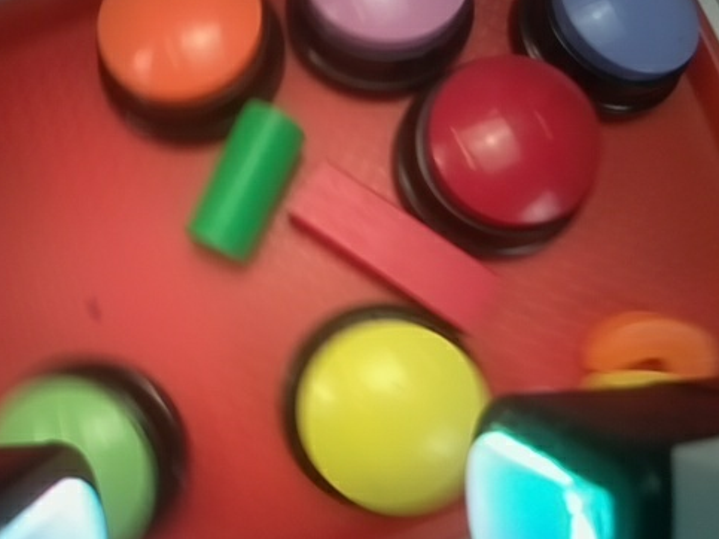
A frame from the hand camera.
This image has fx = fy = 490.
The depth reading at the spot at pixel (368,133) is 23.5 cm.
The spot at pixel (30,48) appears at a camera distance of 22.5 cm.
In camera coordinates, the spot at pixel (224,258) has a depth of 22.2 cm.
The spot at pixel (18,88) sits 22.2 cm from the camera.
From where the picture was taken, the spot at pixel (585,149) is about 21.3 cm away.
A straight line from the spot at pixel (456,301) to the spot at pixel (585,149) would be 8.1 cm long.
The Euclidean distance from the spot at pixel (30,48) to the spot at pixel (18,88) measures 2.2 cm.
